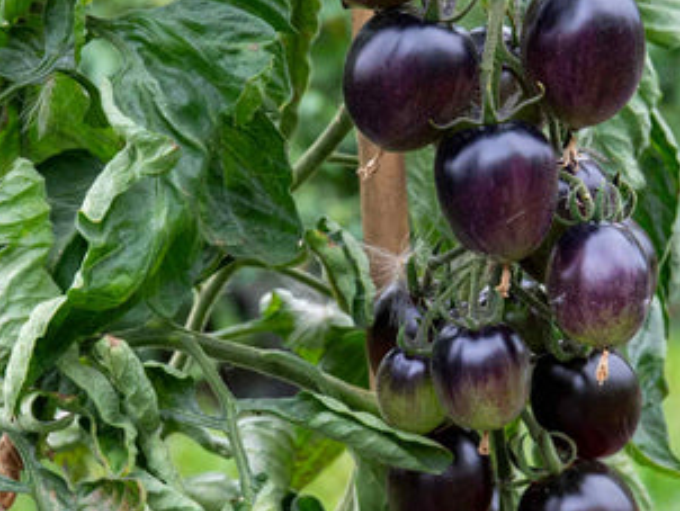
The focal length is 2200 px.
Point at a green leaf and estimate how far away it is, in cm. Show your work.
Location: (356, 431)
Edge pixels: (244, 401), (446, 464)
Apparent span = √((446 − 244)² + (464 − 401)²) = 212 px
True span ≈ 6.4 cm
Depth = focal length × true span ÷ apparent span = 2200 × 6.4 ÷ 212 = 66.4 cm
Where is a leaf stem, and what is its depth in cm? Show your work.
Location: (323, 147)
Edge pixels: (293, 187), (347, 113)
Apparent span = √((347 − 293)² + (187 − 113)²) = 92 px
True span ≈ 3.2 cm
Depth = focal length × true span ÷ apparent span = 2200 × 3.2 ÷ 92 = 76.5 cm
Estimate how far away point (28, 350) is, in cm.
60.6
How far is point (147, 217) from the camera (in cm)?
63.5
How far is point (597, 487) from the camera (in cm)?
65.6
